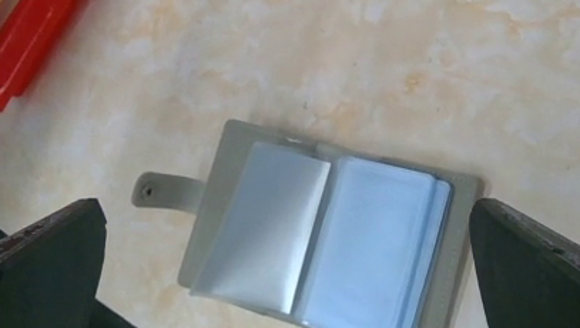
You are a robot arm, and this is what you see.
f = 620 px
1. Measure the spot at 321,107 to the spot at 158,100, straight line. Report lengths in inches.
5.6
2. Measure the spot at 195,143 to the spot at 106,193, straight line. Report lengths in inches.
3.6
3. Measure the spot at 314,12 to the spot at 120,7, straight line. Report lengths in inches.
7.7
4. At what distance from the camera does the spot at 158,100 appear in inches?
18.1
